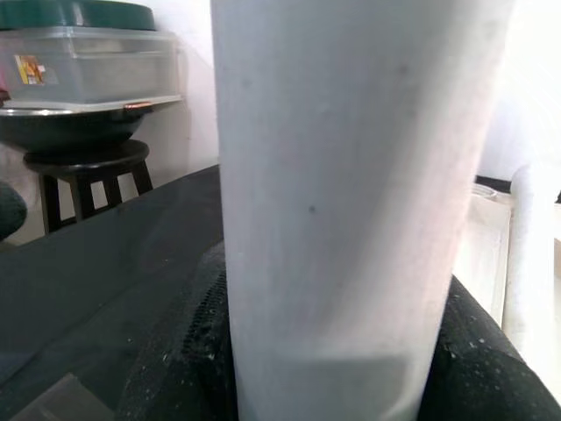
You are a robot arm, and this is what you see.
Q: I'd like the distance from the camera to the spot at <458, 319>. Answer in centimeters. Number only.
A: 6.3
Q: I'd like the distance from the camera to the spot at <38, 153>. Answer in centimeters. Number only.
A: 79.9
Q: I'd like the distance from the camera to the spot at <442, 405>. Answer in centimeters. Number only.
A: 6.0
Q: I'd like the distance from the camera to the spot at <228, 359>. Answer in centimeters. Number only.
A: 6.1
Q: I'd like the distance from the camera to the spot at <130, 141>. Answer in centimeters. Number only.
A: 87.1
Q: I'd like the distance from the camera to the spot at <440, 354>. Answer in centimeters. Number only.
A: 6.0
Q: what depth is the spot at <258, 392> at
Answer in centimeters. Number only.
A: 6.0
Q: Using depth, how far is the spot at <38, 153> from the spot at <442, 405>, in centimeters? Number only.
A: 95.0
